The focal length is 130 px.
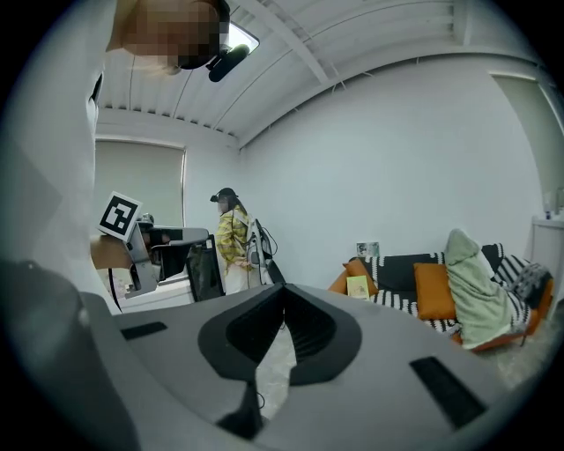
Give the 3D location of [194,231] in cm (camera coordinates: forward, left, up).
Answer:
(22.6, 16.9, -1.8)

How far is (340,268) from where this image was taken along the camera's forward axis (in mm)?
1362

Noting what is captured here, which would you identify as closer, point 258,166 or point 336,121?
point 336,121

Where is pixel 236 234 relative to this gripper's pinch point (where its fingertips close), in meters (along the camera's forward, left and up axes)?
(1.017, 0.397, -0.058)

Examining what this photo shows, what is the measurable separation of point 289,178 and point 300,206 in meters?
0.454

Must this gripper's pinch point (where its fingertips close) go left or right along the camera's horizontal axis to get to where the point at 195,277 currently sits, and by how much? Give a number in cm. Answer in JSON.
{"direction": "left", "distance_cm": 106.5}

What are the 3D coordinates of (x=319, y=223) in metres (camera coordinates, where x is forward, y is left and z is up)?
(1.534, -0.430, -0.015)

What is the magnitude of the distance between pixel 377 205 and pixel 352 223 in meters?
0.298

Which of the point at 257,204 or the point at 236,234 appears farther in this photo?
the point at 257,204

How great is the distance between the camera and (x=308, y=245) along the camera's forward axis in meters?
1.636

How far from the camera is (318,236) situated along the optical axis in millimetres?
1543

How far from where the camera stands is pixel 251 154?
95.76 inches

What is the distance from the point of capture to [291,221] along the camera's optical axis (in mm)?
1818

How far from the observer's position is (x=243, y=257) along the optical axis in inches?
44.49

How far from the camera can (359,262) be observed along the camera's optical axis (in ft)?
3.698

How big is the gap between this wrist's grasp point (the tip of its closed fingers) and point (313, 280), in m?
1.689

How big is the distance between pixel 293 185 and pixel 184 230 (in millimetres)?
1673

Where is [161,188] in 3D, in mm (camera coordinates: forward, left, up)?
(1678, 1959, 550)

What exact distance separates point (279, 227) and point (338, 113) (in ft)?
5.626

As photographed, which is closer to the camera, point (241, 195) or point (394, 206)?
point (394, 206)

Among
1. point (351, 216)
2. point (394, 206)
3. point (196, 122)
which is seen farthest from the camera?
point (196, 122)

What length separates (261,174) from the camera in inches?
87.77

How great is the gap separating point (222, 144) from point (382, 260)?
314.4 centimetres

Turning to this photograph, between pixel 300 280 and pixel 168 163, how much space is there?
111.29 inches

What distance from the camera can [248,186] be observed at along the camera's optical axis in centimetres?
248.8

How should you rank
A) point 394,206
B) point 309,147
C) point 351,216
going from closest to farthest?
point 394,206
point 351,216
point 309,147

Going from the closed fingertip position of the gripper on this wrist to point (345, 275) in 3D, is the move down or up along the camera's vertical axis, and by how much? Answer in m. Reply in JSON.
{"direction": "down", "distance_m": 0.429}
